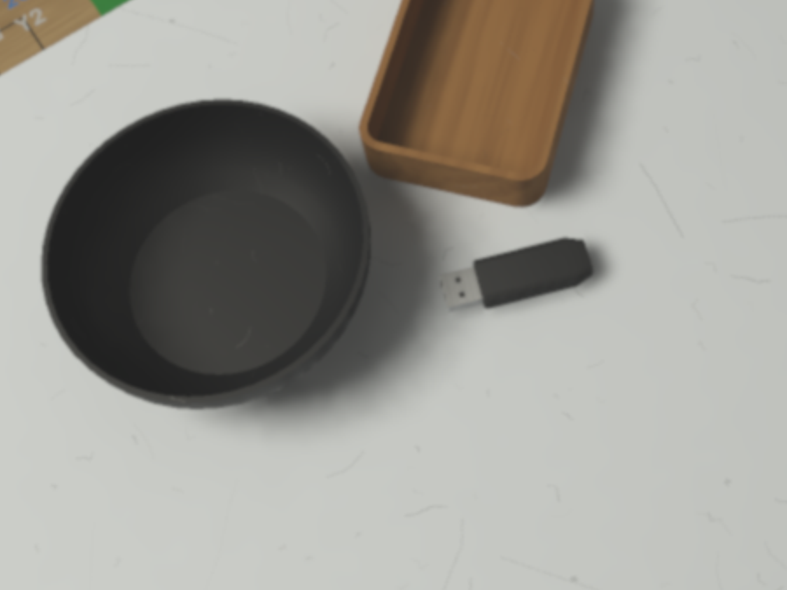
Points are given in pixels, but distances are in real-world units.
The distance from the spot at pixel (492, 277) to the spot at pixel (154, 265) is 11.6 centimeters.
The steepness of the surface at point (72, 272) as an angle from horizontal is 67°.
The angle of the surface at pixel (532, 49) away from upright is 90°.
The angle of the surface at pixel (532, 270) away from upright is 90°.
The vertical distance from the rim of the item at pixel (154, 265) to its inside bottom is 3.1 centimeters.
